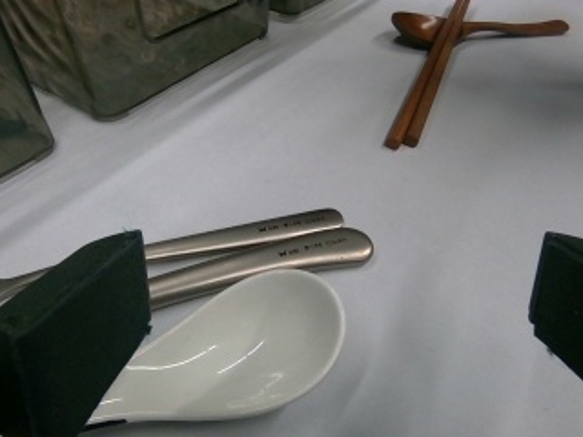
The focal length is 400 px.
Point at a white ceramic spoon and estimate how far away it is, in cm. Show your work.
Pixel: (243, 357)
Endpoints: (186, 321), (251, 414)
Apparent size = √((251 − 186)² + (414 − 321)²) = 113 px
Physical size ≈ 3.6 cm
Distance = focal length × physical size / apparent size = 400 × 3.6 / 113 = 12.7 cm
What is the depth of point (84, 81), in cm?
19.1
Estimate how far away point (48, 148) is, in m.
0.185
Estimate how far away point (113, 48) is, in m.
0.188
